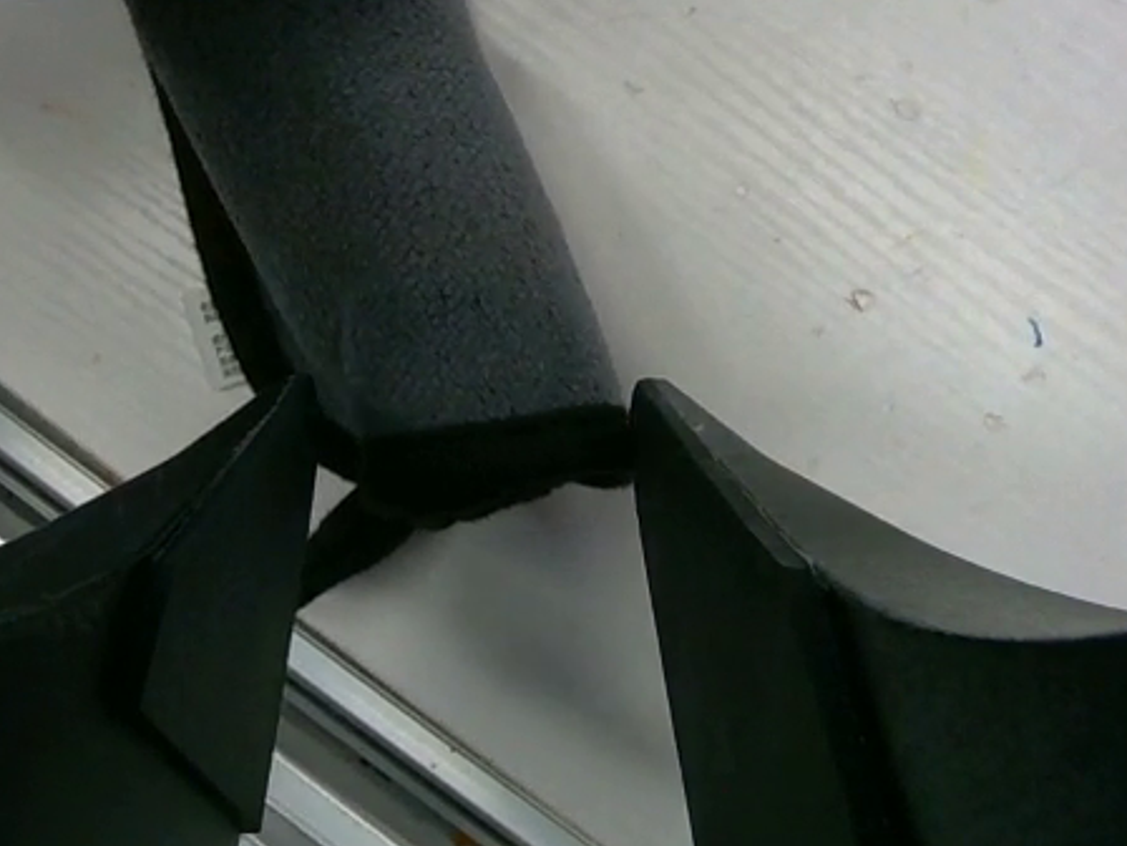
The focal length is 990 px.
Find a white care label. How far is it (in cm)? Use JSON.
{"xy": [222, 368], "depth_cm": 20.2}
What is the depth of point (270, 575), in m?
0.117
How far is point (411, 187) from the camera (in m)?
0.158
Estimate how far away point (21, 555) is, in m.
0.082
